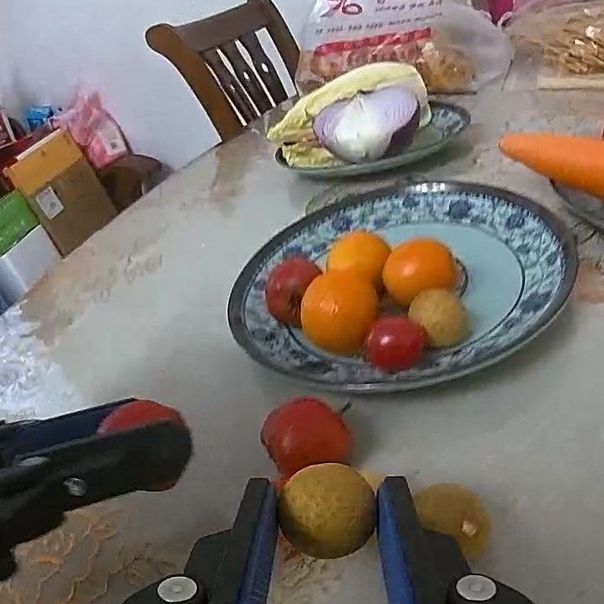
(1) Please compare the blue-patterned plate at (514, 253) and the red fruit at (303, 432) and say which is nearer to the camera.
A: the red fruit B: the blue-patterned plate
Solution: A
(2) need width of the small red tomato at (395, 346)
Give it in inches.
Solution: 0.9 inches
(3) How far does the small red tomato at (395, 346) sit from the red fruit at (303, 432)?
A: 4.1 inches B: 2.0 inches C: 8.2 inches D: 1.0 inches
Solution: B
(4) Between the round yellow-brown fruit at (326, 506) and the blue-patterned plate at (514, 253), what's the distance?
A: 7.5 inches B: 4.6 inches
Solution: A
(5) In terms of depth, which comes first from the camera: the round yellow-brown fruit at (326, 506) or the small red tomato at (395, 346)?
A: the small red tomato B: the round yellow-brown fruit
Solution: B
